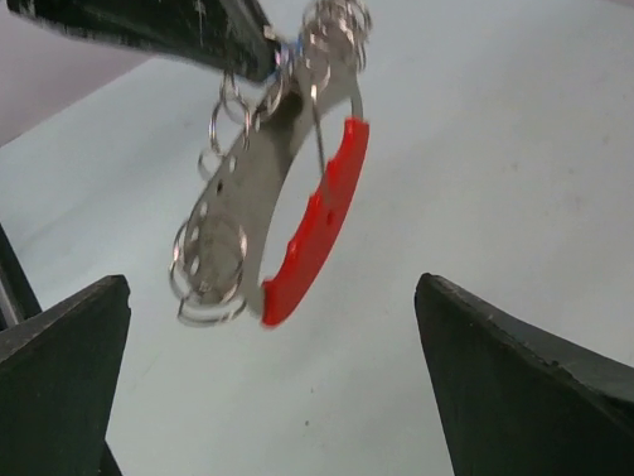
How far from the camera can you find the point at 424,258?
18.43 inches

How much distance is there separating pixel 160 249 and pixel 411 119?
28.9cm

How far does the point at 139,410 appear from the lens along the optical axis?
16.66 inches

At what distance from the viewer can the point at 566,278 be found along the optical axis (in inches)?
17.18

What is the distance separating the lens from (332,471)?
37.5 cm

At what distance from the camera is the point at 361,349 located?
427 mm

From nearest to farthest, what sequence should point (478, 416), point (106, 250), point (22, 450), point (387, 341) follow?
point (22, 450) → point (478, 416) → point (387, 341) → point (106, 250)

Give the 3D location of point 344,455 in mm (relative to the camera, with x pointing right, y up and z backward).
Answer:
(18, -150, -381)

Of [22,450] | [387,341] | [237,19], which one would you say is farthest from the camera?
[387,341]

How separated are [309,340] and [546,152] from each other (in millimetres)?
282

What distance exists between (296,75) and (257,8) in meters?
0.026

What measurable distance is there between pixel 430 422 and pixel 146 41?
0.316 m

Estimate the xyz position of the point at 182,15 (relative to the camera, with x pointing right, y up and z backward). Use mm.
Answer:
(-44, 73, -173)

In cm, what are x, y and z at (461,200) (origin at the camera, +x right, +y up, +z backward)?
(12.9, 3.4, -49.8)

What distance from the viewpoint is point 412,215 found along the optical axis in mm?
497

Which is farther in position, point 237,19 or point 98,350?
point 237,19

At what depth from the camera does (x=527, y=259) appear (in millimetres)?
452

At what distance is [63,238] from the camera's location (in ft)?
1.808

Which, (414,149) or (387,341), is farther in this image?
(414,149)

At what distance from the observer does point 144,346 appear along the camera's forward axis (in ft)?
1.501

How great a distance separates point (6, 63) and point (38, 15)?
626mm

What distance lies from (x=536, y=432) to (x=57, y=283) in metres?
0.518

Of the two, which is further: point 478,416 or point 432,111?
point 432,111
